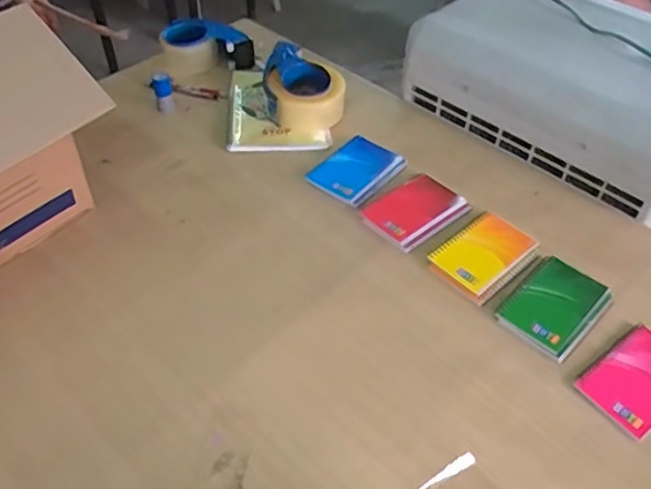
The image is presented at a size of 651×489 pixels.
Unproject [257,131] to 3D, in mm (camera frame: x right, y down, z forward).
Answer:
(-113, -187, 1002)

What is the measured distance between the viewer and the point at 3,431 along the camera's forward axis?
609 mm

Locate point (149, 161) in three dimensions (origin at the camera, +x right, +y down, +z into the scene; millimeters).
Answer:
(-277, -130, 956)

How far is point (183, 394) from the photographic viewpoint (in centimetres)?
64.8

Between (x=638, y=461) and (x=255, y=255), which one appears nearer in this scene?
(x=638, y=461)

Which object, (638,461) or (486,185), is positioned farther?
(486,185)

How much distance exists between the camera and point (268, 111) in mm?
1012

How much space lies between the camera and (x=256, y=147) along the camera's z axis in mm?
978

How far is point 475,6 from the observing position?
3.486ft

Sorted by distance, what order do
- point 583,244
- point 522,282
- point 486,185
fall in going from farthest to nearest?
point 486,185 > point 583,244 > point 522,282

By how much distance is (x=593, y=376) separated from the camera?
689 mm

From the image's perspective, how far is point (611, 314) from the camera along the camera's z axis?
29.67 inches

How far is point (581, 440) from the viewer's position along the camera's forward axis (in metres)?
0.634

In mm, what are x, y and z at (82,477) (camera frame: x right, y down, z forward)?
(-239, 230, 598)

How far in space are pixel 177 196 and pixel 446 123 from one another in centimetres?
48.0

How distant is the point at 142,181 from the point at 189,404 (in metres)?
0.409

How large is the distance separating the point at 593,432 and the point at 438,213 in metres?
0.339

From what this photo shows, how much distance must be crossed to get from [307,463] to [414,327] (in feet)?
0.713

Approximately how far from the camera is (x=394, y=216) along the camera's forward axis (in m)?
0.848

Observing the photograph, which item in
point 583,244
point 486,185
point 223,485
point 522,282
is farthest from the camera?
point 486,185

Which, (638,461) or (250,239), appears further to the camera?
(250,239)

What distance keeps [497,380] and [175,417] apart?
354mm

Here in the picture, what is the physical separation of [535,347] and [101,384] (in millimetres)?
490
